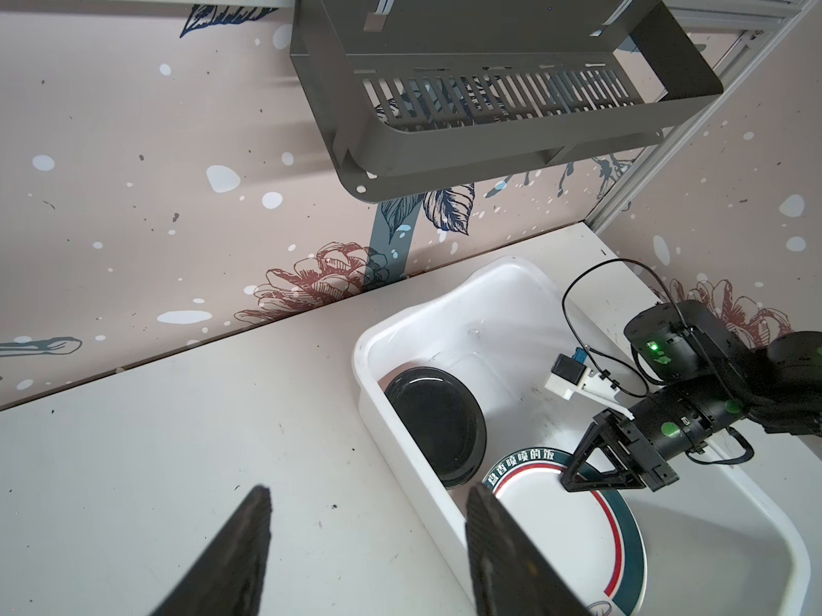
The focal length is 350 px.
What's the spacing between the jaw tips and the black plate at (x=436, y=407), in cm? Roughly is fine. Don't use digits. Forty-two centimetres.
